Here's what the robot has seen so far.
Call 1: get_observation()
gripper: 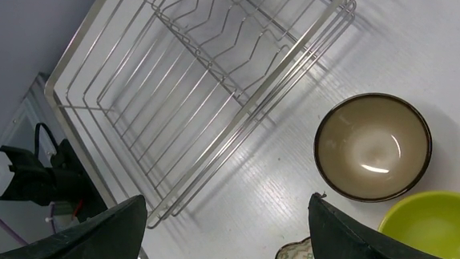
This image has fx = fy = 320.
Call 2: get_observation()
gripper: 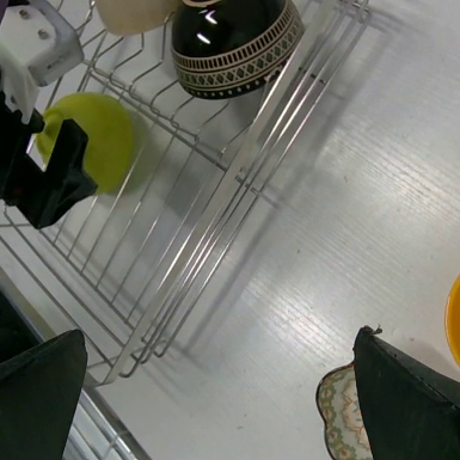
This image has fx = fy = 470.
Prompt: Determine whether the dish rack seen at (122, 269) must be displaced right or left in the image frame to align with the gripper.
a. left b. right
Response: b.

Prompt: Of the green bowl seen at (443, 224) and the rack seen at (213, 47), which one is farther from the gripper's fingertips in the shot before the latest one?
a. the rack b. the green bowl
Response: a.

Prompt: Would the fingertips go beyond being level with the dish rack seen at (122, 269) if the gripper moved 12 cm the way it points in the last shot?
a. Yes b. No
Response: b.

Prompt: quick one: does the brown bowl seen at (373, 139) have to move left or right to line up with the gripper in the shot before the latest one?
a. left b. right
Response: a.

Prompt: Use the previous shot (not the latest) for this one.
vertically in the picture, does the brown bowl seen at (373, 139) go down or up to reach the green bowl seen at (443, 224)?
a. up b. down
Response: b.

